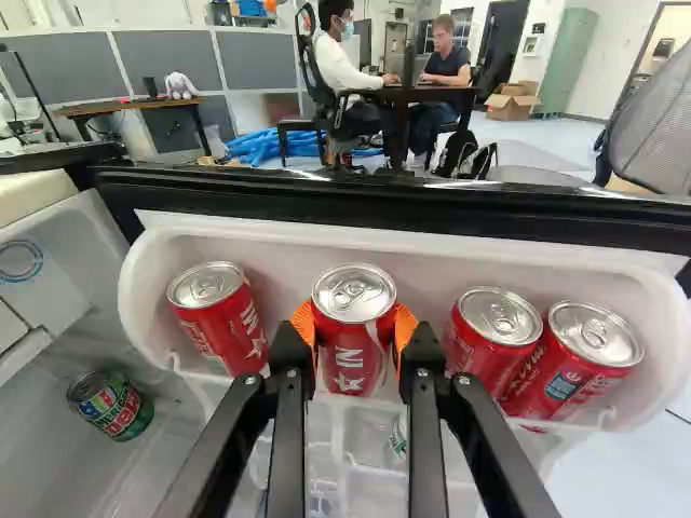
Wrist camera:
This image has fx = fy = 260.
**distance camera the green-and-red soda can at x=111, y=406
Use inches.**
13.6 inches

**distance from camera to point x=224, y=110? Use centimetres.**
290.3 centimetres

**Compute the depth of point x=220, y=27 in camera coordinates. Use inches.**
100.5 inches

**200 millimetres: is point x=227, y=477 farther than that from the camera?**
No

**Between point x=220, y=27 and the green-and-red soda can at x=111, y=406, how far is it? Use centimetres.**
359.0 centimetres

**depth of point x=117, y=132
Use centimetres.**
241.5 centimetres

